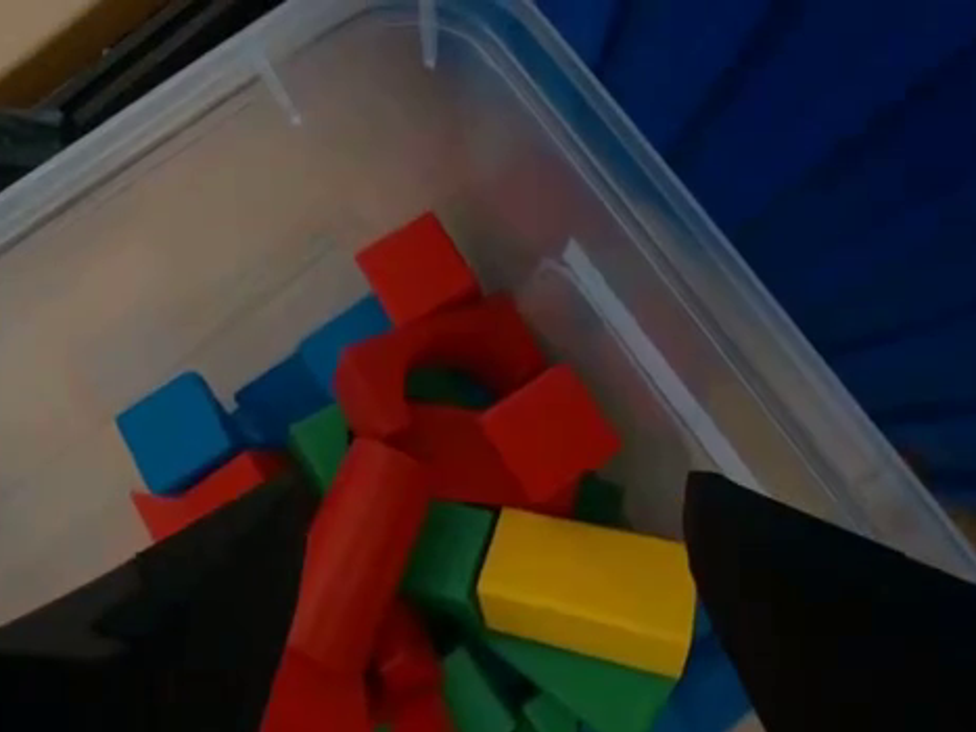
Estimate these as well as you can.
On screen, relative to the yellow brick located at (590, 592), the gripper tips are higher.
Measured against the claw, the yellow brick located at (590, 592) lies right.
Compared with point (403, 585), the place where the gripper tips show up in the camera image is higher.
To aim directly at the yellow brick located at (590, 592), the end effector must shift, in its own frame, down.
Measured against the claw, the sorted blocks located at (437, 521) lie left.
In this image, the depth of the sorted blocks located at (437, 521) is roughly 0.210 m.
